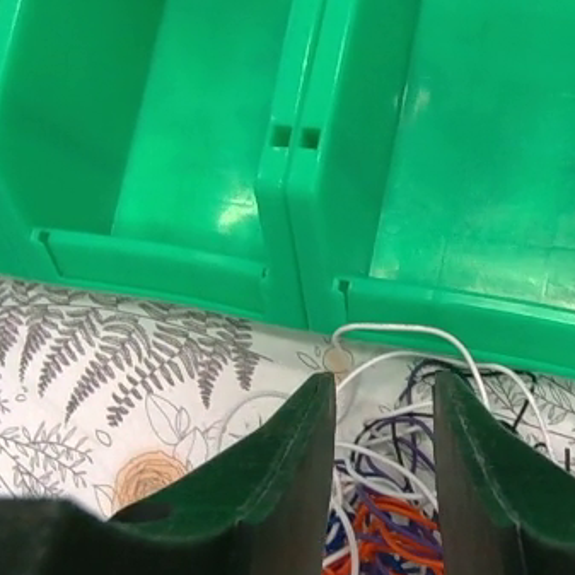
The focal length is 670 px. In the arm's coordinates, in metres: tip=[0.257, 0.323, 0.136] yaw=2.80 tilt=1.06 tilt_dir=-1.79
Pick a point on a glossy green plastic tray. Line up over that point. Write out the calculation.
Glossy green plastic tray: pixel (299, 108)
Going straight down, the gripper lands at: (451, 405)
Gap right in the image ≈ -0.035 m
Gap up in the image ≈ 0.087 m
Image right, in the arm's axes = (cos(yaw), sin(yaw)) = (cos(2.80), sin(2.80)) = (-0.942, 0.335)
Image up, in the arm's axes = (-sin(yaw), cos(yaw)) = (-0.335, -0.942)
Move = gap right * image right + gap up * image up = -0.035 * (-0.942, 0.335) + 0.087 * (-0.335, -0.942) = (0.004, -0.094) m
New position = tip + move = (0.257, 0.323) + (0.004, -0.094) = (0.261, 0.229) m
Length of the move = sqrt(0.004^2 + (-0.094)^2) = 0.094 m
Lined up before moving (within 0.02 m)? 0.094 >= 0.02, so no
